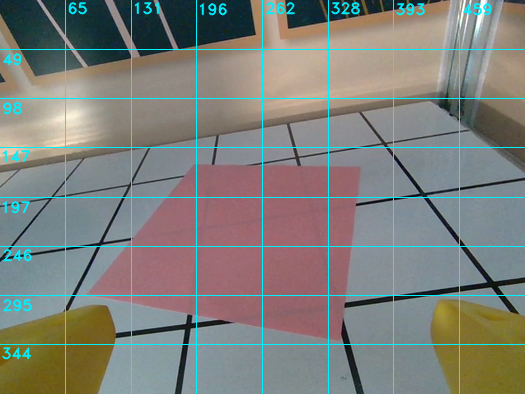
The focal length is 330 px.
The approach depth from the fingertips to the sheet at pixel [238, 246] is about 158 millimeters.
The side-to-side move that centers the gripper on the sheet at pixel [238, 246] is 23 millimeters left.
